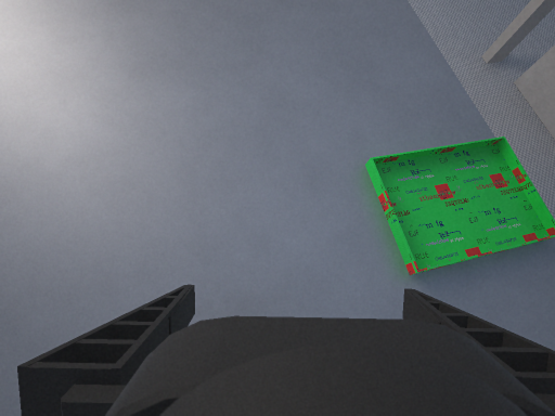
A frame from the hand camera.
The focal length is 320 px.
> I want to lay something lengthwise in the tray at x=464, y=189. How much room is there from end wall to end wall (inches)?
5.8
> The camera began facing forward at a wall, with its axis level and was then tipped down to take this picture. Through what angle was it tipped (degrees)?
66
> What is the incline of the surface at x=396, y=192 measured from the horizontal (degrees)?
0
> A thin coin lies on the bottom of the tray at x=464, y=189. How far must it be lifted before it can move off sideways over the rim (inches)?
0.4
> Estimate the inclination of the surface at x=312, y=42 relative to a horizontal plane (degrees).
0
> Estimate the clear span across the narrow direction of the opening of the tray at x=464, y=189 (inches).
4.1
